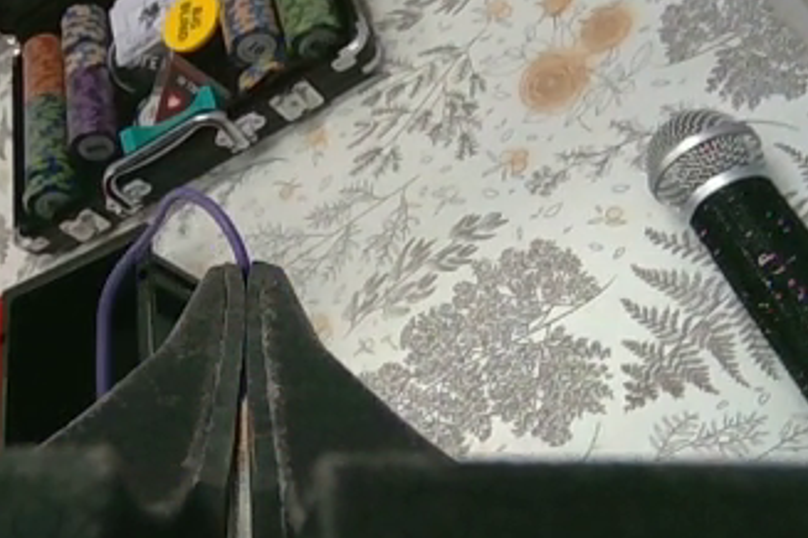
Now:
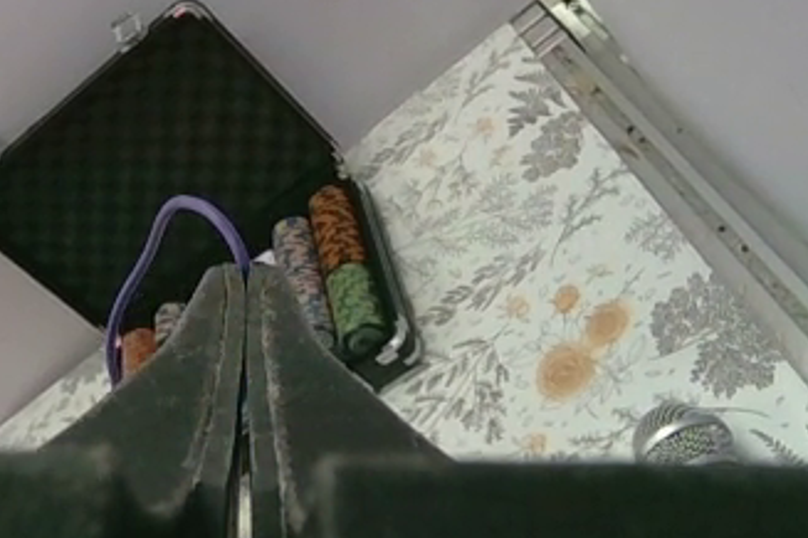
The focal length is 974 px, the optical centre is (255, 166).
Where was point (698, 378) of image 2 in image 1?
[715, 88]
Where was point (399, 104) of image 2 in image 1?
out of view
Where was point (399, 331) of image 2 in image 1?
[358, 35]
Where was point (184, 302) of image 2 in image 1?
[95, 5]
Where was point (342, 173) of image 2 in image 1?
out of view
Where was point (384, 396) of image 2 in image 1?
[335, 108]
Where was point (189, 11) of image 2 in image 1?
out of view
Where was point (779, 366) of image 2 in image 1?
out of view
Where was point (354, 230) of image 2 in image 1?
out of view
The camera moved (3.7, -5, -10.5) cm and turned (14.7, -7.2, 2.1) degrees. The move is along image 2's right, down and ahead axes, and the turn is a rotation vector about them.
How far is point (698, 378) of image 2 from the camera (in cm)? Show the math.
Same point in image 1: (715, 88)
Lens distortion: small
Corrected for the turn = (715, 88) rotated by (-14.7, 7.2, -2.1) degrees = (883, 323)
Disparity in x = 883 - 698 = 185 px
Pixels from centre = 883 - 255 = 628 px
Depth = (focal length * move right - pixels from centre * move ahead) / disparity = (974 * 3.7 - 628 * (-10.5)) / 185 = (3603.8 - (-6594)) / 185 = 10197.8 / 185 = 55.1 cm
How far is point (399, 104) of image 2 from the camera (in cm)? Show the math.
Same point in image 1: out of view, so can't triangulate
Depth by eye: about 93.4 cm
